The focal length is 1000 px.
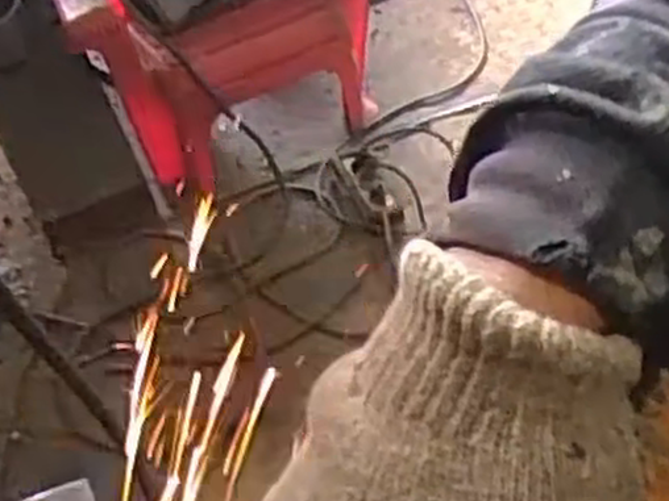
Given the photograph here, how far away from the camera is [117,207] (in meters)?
1.477

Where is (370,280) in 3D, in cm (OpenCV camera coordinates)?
(5.1, 4.2, 140.0)

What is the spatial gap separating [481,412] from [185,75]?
1.230m

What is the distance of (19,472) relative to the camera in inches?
49.26

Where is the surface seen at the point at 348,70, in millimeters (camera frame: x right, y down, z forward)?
(22, -279, 1554)

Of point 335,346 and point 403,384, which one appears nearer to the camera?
point 403,384

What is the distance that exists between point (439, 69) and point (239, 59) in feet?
1.199

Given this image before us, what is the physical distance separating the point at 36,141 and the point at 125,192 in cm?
14.1

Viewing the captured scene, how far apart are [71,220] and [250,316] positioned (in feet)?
0.925

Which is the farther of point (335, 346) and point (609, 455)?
point (335, 346)

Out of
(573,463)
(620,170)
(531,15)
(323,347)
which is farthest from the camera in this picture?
(531,15)

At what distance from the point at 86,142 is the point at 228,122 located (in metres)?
0.198

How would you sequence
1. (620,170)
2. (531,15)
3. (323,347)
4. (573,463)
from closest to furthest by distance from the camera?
(573,463) < (620,170) < (323,347) < (531,15)

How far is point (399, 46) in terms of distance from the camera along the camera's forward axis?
5.438 ft

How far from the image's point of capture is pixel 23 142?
4.588ft

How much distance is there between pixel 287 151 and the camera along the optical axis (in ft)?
5.159

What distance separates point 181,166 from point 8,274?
0.279 m

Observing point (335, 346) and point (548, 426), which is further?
point (335, 346)

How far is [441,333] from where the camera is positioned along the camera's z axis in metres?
0.220

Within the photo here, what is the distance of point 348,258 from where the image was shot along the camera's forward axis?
142.1 cm

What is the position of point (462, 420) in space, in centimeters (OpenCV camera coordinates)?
(2.7, 3.6, 21.1)

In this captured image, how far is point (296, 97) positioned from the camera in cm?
153.8

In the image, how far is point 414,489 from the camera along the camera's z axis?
209mm
